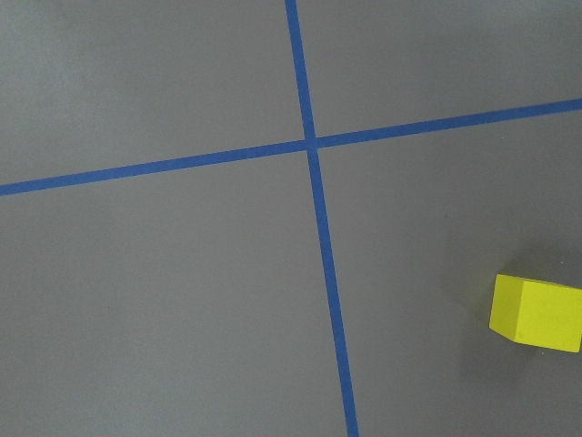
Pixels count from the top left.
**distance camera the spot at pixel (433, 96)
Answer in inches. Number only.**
15

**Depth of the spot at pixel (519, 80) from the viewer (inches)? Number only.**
15

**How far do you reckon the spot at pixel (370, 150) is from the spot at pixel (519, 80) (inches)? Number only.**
6

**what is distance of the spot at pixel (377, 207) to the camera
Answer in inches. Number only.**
15

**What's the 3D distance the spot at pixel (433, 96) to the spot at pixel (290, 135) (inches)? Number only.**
5

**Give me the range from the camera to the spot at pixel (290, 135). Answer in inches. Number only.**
15

